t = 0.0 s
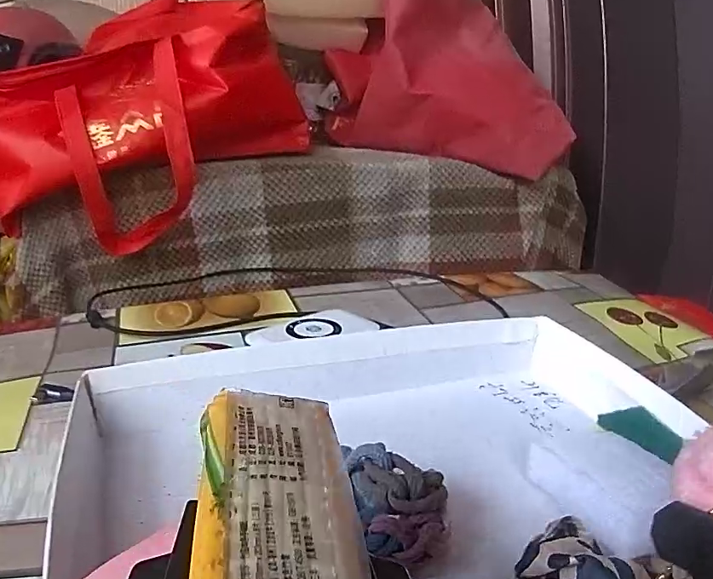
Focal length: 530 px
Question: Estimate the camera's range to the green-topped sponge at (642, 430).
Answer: Approximately 24.2 centimetres

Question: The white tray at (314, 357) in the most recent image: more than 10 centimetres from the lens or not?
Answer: Yes

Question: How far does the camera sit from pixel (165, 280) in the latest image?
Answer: Approximately 56.9 centimetres

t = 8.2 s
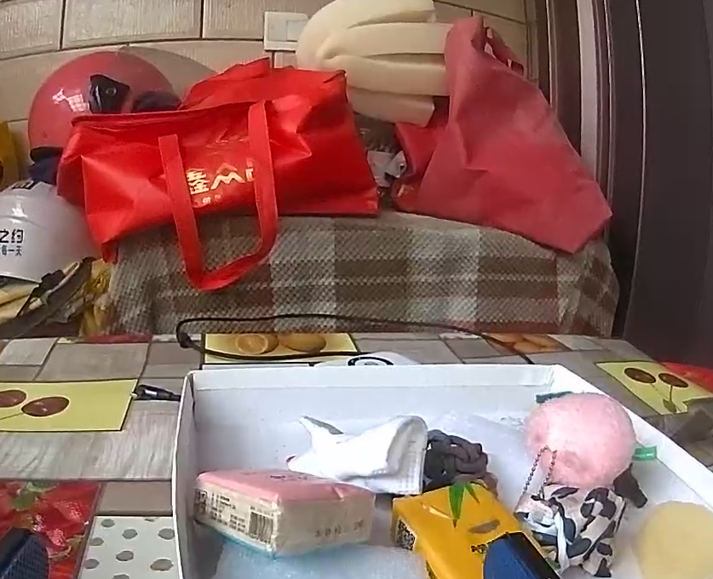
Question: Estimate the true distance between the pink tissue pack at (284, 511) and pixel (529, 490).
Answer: Approximately 15.9 centimetres

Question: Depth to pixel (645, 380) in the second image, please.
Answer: Approximately 51.2 centimetres

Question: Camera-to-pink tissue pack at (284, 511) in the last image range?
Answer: Approximately 17.6 centimetres

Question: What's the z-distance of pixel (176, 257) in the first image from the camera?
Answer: Approximately 56.6 centimetres

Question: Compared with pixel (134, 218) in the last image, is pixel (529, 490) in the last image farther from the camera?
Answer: No

